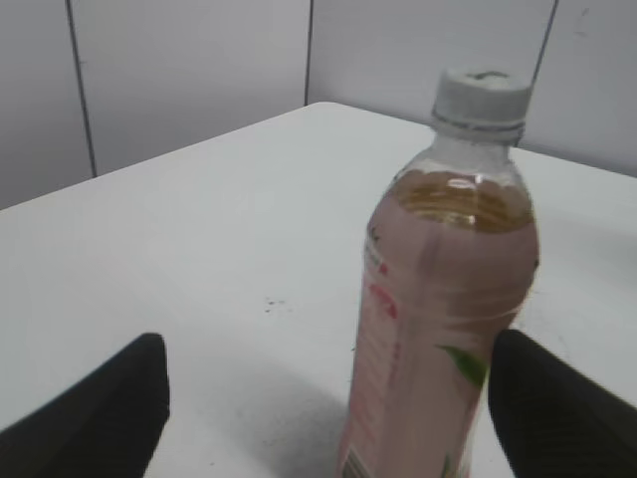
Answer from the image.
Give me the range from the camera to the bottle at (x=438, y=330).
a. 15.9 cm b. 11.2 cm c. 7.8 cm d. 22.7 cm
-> a. 15.9 cm
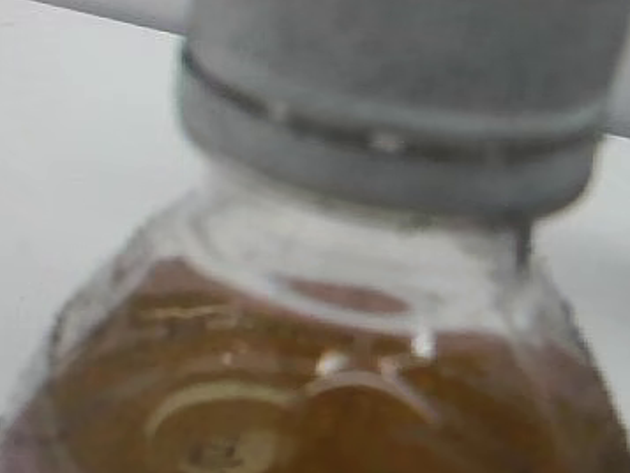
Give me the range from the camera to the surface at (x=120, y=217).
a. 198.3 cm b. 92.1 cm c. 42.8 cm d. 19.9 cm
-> c. 42.8 cm
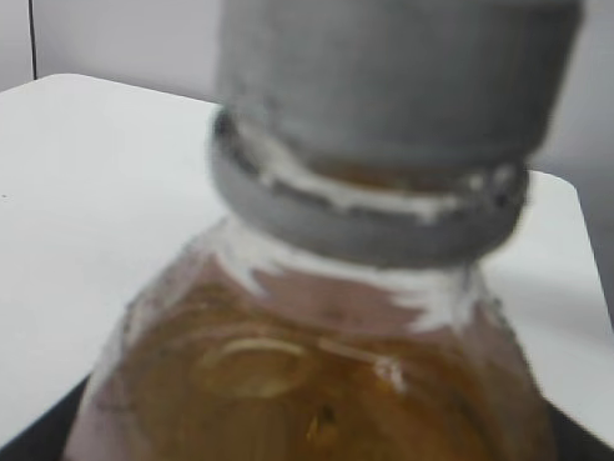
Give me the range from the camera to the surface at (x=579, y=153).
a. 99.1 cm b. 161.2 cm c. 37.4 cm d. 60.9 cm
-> d. 60.9 cm
